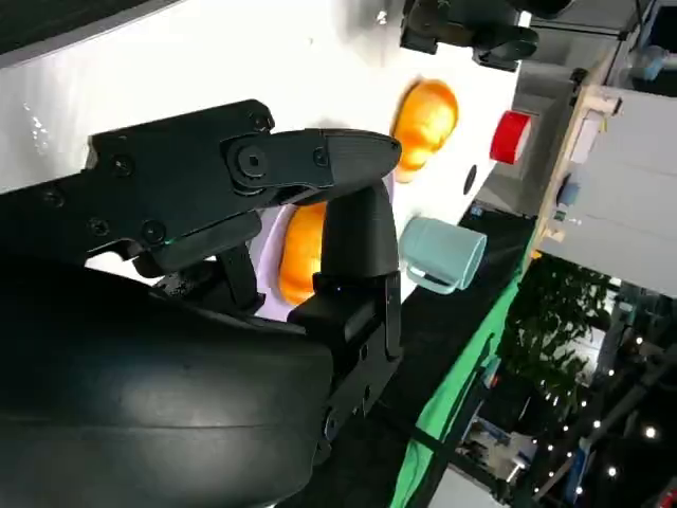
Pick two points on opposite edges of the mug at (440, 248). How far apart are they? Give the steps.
True span ≈ 8.9 cm
Opposite edges: (428, 289), (448, 224)
Apparent span = √((448 − 428)² + (289 − 224)²) = 68 px
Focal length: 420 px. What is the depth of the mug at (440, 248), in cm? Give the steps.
Depth = focal length × true span ÷ apparent span = 420 × 8.9 ÷ 68 = 55.0 cm
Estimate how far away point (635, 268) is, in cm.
228.6
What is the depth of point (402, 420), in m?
0.84
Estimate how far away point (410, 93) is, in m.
0.40
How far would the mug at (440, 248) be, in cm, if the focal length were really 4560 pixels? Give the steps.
Depth = focal length × true span ÷ apparent span = 4560 × 8.9 ÷ 68 = 596.8 cm
